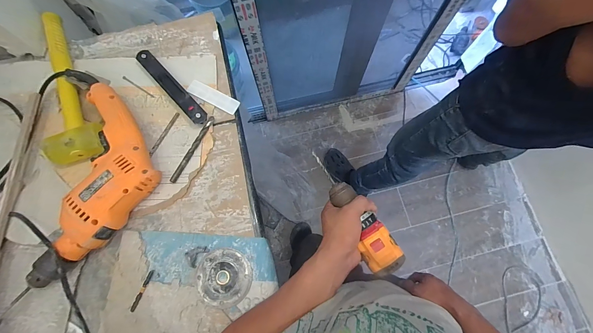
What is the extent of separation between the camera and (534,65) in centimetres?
49.1

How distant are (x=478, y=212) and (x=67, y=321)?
4.942ft

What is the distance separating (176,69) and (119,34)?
0.14 metres

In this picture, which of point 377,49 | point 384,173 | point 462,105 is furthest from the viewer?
point 377,49

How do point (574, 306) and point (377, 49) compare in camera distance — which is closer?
point (574, 306)

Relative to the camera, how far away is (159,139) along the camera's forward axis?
46.8 cm

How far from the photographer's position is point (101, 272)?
42.0 cm

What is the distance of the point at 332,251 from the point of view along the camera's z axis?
0.38m

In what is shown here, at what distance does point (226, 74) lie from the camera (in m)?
0.51

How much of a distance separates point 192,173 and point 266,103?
86.9 cm

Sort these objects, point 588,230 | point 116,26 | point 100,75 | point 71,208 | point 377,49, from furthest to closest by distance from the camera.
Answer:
point 377,49 > point 588,230 > point 116,26 > point 100,75 > point 71,208

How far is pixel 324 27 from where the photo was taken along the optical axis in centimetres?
190.1

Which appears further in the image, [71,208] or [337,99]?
[337,99]

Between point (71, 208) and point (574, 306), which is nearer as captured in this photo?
point (71, 208)

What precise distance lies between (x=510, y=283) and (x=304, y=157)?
1.11 meters

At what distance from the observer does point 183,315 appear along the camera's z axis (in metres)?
0.40

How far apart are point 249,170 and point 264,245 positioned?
0.425 feet

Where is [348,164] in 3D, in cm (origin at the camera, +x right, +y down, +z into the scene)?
(25.7, -0.8, 132.4)

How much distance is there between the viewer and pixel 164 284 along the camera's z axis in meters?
0.41

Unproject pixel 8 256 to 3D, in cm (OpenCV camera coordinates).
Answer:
(-43.3, 13.5, 40.5)

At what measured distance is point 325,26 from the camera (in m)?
1.90

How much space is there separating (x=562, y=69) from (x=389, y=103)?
1026mm

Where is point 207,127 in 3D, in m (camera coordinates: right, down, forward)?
(-0.156, -0.068, 0.472)
